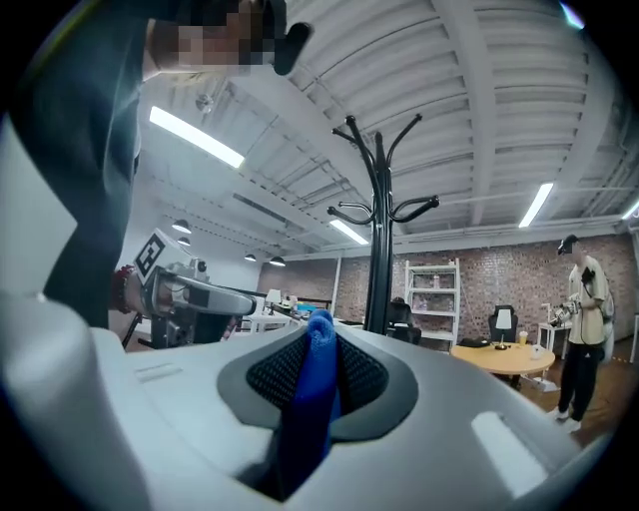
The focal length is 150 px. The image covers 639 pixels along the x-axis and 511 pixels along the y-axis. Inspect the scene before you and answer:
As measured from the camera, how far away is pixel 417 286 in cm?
301.0

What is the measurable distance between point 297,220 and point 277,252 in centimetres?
291.0

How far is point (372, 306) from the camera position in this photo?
1.049ft

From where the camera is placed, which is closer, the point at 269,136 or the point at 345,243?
the point at 269,136

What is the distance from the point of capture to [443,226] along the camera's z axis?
295.3 cm

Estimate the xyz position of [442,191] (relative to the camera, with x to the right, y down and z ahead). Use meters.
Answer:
(1.991, -1.036, 2.008)

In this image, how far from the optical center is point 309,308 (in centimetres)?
271.4

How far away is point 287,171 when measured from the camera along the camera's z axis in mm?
2311

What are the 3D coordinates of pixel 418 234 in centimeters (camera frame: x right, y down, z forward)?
(204.0, -41.4, 287.5)

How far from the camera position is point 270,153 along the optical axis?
76.80 inches

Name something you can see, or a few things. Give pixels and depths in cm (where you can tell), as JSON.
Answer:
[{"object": "pole", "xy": [377, 260], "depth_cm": 34.5}, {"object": "cloth", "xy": [314, 399]}, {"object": "round table", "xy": [503, 354]}]

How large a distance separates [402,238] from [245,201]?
351.8cm

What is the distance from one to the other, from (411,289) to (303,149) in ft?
10.051

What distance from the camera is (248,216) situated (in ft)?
11.397

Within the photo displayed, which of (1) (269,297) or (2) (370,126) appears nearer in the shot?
(2) (370,126)

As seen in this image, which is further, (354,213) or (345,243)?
(345,243)

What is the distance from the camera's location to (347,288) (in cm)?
432.2

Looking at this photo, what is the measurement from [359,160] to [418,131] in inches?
32.10
